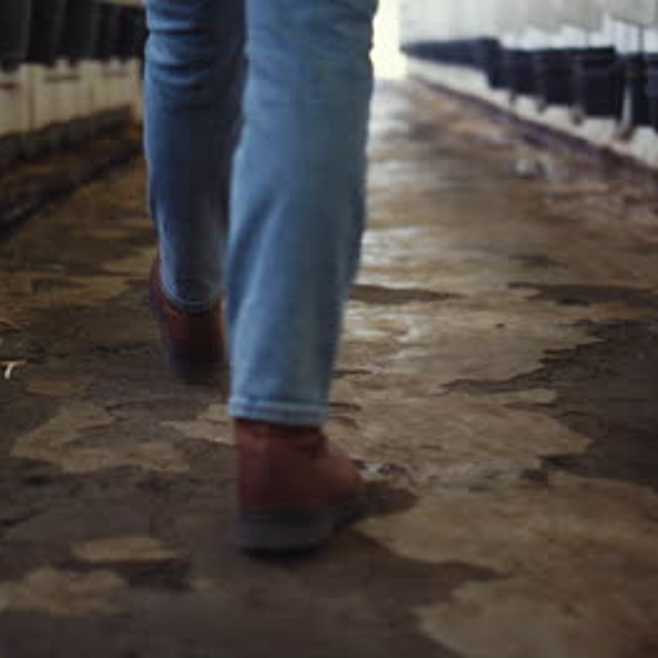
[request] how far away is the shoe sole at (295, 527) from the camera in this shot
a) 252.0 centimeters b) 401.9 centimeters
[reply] a
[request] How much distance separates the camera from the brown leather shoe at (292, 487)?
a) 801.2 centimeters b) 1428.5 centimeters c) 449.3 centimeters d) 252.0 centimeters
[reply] d
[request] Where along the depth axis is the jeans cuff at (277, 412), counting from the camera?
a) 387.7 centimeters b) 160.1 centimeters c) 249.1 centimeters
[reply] c
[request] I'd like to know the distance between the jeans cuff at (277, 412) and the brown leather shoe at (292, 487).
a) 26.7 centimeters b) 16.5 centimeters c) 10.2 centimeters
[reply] c
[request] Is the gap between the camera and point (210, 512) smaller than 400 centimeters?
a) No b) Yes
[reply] b
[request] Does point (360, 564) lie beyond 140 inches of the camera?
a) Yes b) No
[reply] b
